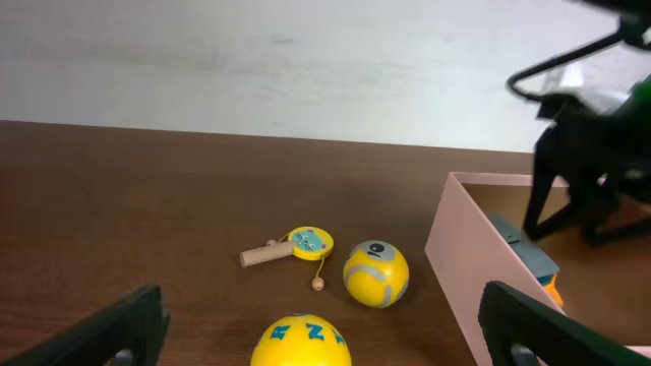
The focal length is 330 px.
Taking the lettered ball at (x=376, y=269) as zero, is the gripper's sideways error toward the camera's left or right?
left
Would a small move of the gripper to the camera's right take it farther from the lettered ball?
no
